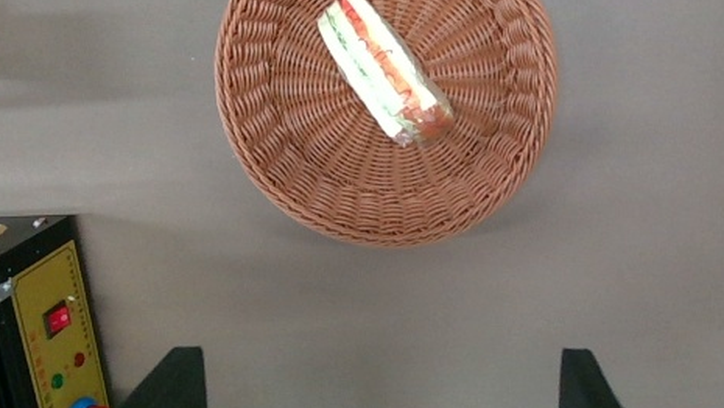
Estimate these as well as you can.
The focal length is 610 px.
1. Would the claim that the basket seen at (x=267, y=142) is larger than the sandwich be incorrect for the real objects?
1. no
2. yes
1
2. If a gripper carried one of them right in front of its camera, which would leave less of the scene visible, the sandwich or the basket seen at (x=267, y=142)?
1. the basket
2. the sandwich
1
